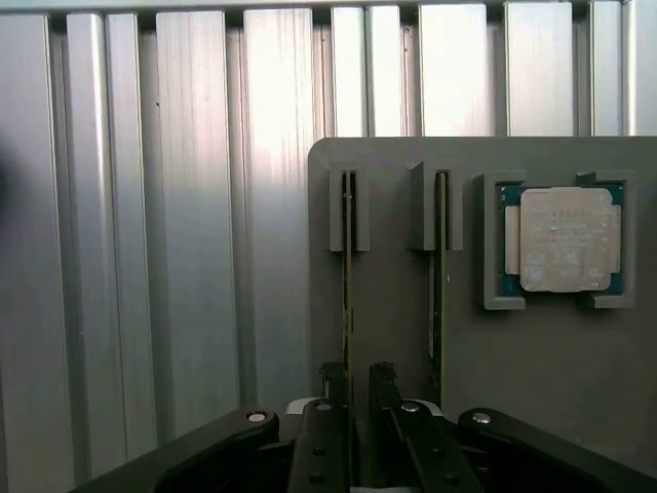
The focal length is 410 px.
<question>Need depth of the point at (63, 391) from the camera. (in centimetres) Just the number.</question>
<answer>18.7</answer>
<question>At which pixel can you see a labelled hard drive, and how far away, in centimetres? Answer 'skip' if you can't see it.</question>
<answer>skip</answer>
<question>So how far away from us is the grey holder seen at (390, 339) in this picture, in centimetres? Just the number. Answer 'skip' if you can't see it.</question>
<answer>18.0</answer>
